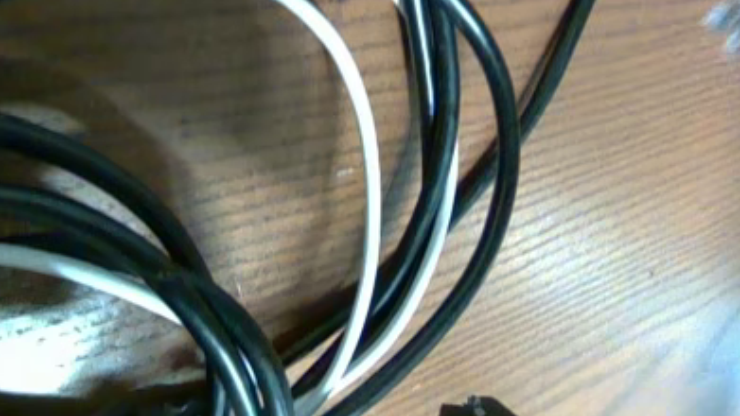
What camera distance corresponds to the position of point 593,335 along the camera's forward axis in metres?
0.240

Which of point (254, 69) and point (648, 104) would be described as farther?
point (648, 104)

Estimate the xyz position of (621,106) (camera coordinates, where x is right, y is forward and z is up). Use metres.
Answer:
(0.075, 0.195, 0.031)

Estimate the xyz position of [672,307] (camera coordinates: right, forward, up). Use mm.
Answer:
(130, 278, -43)

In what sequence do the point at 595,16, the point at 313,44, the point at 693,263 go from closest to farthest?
the point at 313,44, the point at 595,16, the point at 693,263

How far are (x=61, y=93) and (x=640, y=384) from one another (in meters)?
0.279

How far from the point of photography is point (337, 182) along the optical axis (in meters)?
0.132

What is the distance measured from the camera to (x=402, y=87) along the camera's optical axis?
13.5 centimetres

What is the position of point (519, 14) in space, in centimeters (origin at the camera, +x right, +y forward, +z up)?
(3.5, 15.1, 4.6)

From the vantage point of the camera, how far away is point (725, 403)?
0.388 meters

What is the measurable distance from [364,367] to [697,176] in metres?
0.167

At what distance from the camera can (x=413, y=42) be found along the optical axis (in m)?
0.130

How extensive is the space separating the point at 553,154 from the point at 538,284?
0.044 meters

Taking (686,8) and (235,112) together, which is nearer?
(235,112)

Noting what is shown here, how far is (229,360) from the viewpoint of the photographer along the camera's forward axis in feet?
0.305

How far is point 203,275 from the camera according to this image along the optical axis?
0.103 m

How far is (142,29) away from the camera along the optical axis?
0.095 meters

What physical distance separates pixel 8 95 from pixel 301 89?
0.171 ft

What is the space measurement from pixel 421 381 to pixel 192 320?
0.333 feet

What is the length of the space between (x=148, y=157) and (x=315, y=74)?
3.6cm

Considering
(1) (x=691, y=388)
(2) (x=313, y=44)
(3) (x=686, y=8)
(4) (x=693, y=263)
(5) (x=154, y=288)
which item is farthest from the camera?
(1) (x=691, y=388)

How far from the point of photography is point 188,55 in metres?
0.101
